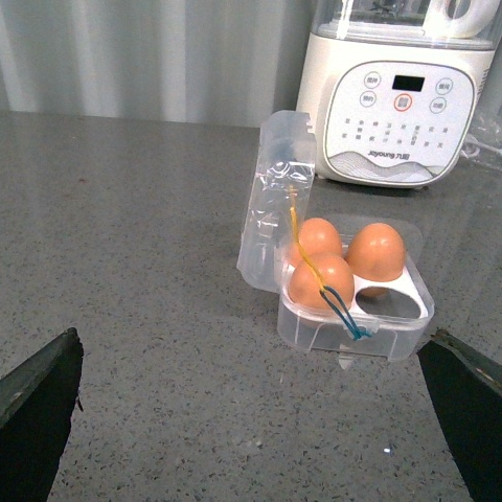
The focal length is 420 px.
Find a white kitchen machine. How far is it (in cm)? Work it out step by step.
Position in the image: (396, 68)
Endpoints: (299, 93), (479, 93)
Size in the image = 479 - 299 = 180 px
Actual size: about 19.8 cm
Depth = focal length * actual size / size in the image = 420 * 19.8 / 180 = 46.2 cm
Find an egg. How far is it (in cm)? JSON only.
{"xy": [332, 266], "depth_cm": 27.4}
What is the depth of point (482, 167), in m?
0.639
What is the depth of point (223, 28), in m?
0.690
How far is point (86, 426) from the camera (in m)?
0.234
